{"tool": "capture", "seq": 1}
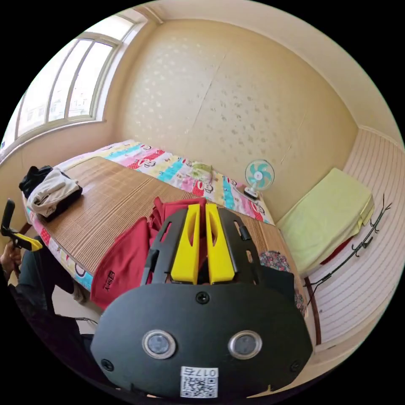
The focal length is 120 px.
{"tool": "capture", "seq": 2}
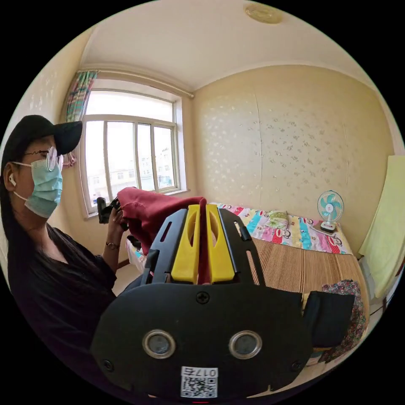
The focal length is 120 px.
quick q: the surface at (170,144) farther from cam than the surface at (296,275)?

yes

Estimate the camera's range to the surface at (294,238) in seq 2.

approximately 989 mm

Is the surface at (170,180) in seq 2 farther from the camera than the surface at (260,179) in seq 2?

yes

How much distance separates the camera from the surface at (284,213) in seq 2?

approximately 1429 mm

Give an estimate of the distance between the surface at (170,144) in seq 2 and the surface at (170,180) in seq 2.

approximately 735 mm

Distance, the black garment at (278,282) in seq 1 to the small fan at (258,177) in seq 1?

approximately 1219 mm

